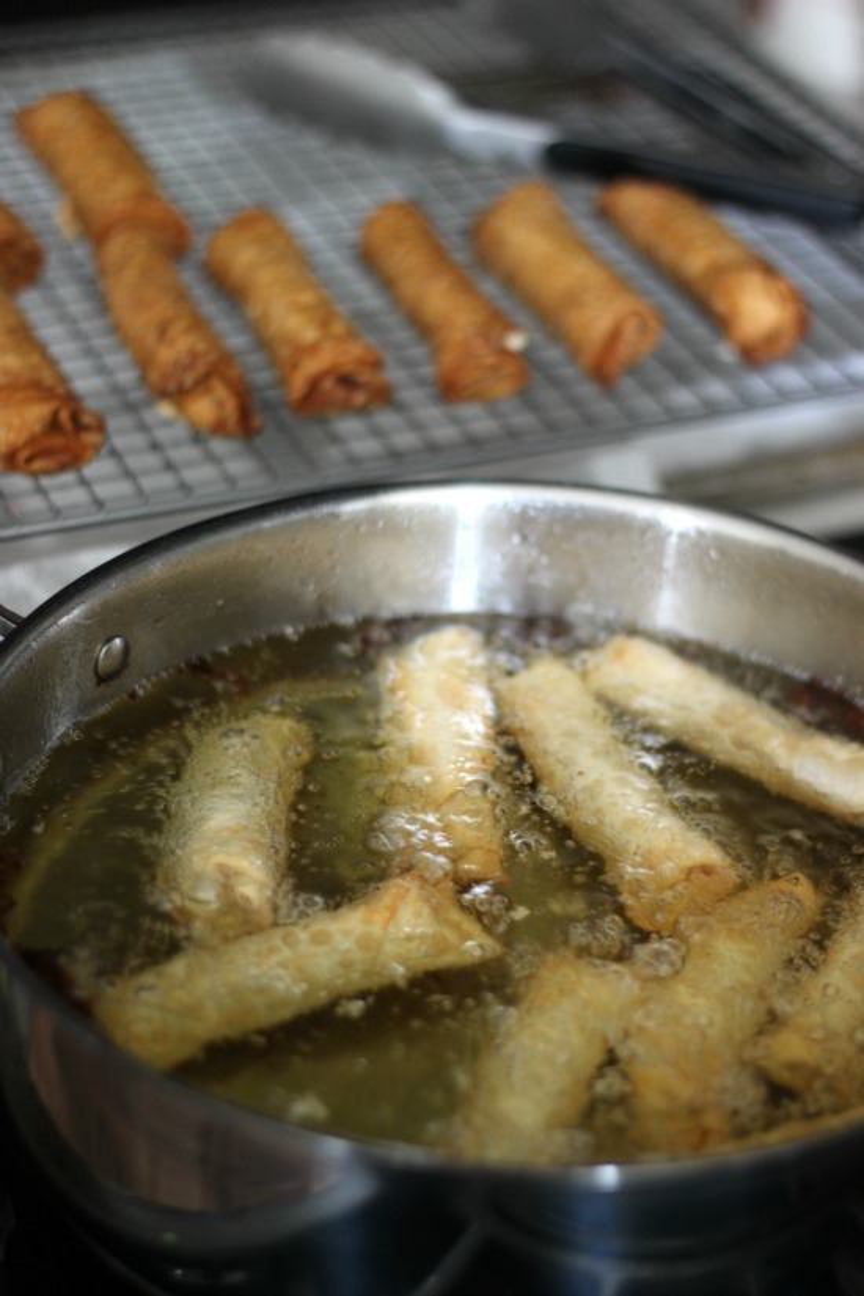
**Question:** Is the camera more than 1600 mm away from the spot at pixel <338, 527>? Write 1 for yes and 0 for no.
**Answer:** 0

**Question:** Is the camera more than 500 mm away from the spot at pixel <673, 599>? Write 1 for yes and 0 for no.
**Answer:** 1

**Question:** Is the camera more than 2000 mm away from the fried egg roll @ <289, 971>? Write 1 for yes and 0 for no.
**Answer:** 0

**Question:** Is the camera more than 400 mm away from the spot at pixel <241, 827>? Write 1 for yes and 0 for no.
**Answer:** 1

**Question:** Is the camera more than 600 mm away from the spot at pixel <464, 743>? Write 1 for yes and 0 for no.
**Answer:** 1

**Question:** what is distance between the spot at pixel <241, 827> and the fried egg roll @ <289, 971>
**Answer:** Straight line: 2.5 in.

